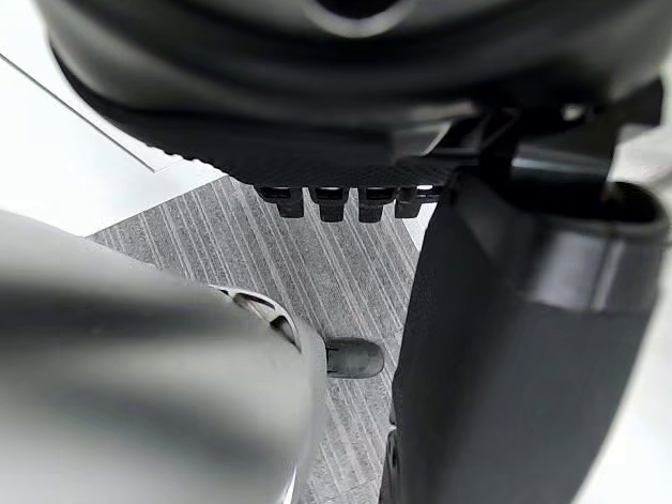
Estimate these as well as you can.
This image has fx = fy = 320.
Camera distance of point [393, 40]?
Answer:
4.2 centimetres
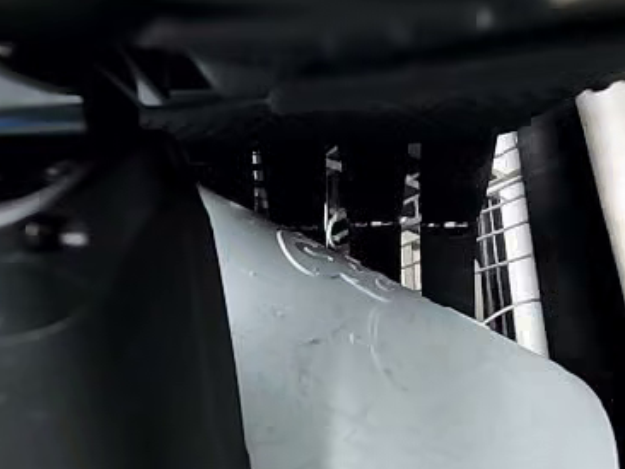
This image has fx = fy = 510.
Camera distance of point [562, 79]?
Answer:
5.8 centimetres
